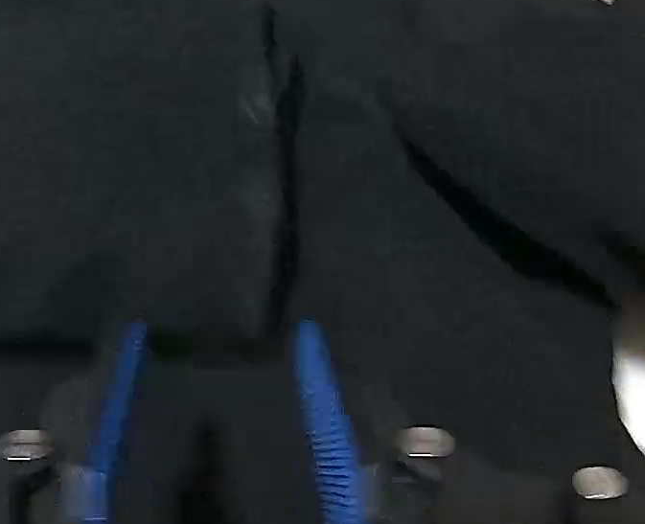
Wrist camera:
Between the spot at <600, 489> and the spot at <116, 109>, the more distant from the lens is the spot at <116, 109>.
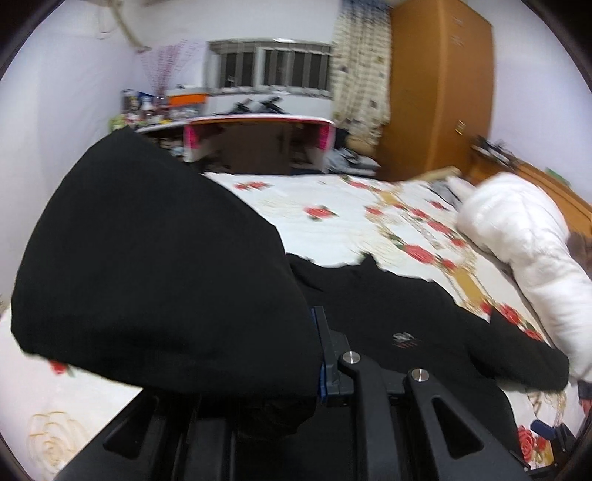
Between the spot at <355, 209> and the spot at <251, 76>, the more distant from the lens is the spot at <251, 76>.
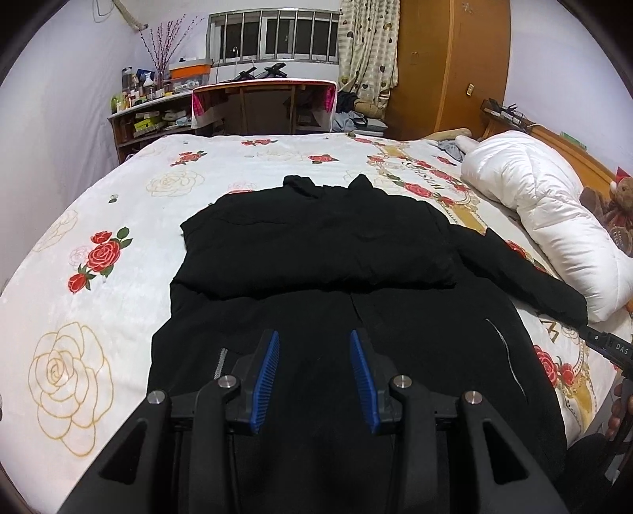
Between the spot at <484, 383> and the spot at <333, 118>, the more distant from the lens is the spot at <333, 118>.
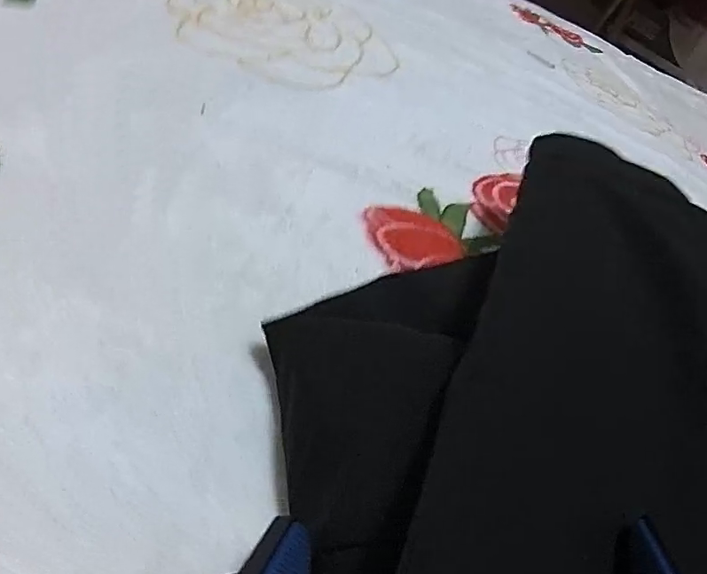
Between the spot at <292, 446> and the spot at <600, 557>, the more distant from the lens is the spot at <292, 446>.
